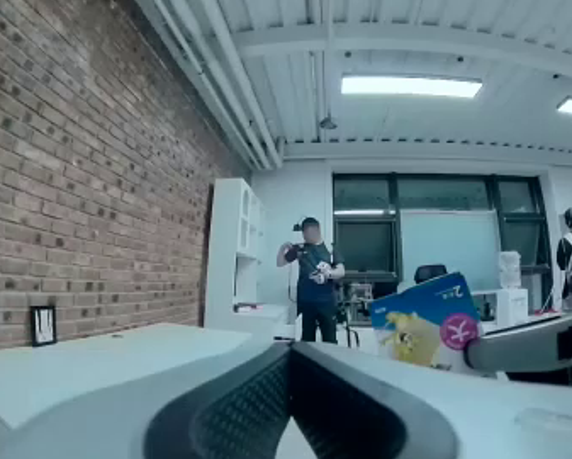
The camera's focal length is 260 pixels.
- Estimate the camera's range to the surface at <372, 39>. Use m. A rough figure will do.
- Approx. 1.55 m
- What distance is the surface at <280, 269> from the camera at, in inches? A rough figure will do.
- Approx. 124 in
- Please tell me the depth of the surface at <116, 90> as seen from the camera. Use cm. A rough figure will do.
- Approx. 109 cm
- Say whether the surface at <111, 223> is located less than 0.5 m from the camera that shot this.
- No
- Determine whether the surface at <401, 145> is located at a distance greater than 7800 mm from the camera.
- No
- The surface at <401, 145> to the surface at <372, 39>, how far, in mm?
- Approx. 2043 mm
